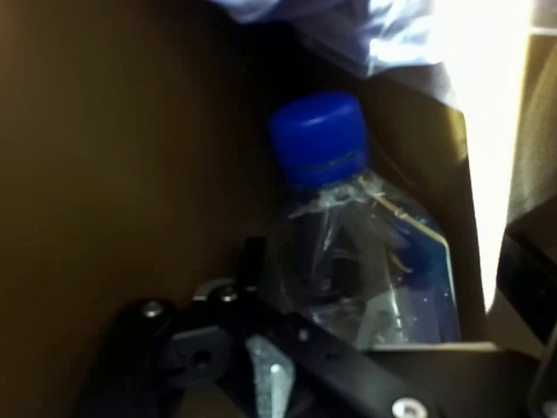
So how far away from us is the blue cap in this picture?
0.13m
